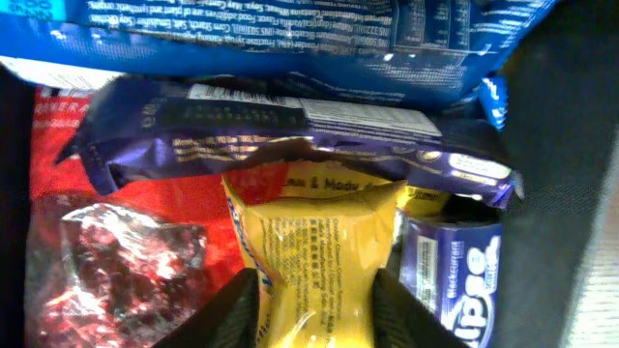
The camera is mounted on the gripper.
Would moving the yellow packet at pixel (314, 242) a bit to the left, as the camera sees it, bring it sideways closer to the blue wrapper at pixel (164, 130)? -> yes
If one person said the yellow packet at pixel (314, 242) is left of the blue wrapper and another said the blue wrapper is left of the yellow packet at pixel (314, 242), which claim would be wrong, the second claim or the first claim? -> the first claim
